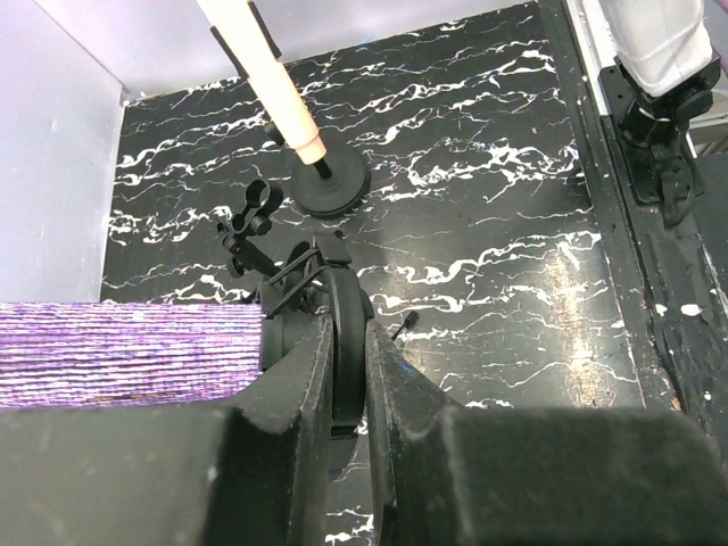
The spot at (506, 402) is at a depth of 49.4 centimetres.
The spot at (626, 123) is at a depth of 52.9 centimetres.
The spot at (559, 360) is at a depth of 49.4 centimetres.
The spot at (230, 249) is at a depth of 40.3 centimetres.
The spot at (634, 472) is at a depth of 3.1 centimetres.
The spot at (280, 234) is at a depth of 63.0 centimetres.
